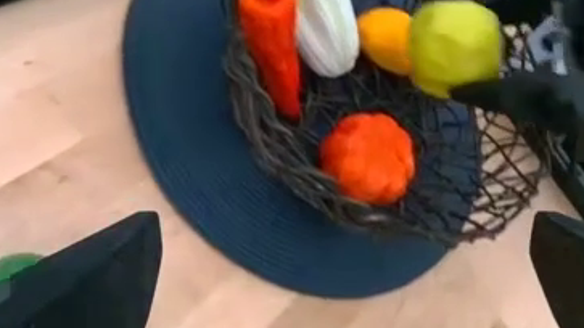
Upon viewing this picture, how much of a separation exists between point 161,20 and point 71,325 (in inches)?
14.86

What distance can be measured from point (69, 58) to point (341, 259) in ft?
0.857

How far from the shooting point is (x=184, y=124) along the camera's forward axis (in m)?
0.400

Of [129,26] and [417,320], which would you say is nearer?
[129,26]

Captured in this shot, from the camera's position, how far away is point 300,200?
0.429 meters

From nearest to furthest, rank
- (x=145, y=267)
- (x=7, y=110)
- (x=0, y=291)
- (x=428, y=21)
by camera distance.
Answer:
(x=0, y=291) < (x=145, y=267) < (x=7, y=110) < (x=428, y=21)

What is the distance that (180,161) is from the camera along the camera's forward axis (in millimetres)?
390

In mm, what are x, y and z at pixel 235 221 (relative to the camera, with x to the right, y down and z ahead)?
(-43, 43, 397)

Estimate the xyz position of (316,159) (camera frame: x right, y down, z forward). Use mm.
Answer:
(21, -4, 447)

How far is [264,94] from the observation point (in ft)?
1.143

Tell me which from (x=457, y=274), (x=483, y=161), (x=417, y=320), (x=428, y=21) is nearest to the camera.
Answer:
(x=428, y=21)

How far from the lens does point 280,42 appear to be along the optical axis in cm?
34.9

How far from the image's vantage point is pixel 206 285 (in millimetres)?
375

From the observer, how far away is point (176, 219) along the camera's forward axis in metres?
0.379

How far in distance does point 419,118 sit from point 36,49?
34.6 cm

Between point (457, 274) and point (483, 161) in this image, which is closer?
point (457, 274)

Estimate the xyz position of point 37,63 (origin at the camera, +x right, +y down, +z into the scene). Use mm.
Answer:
(-179, -71, 364)

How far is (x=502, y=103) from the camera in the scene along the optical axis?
0.362m

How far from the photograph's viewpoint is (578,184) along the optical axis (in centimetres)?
60.5

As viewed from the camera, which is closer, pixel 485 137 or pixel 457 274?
pixel 457 274

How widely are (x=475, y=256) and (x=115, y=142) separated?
354mm

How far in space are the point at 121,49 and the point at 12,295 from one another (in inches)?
14.03

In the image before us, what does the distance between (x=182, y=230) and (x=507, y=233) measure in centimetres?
35.0
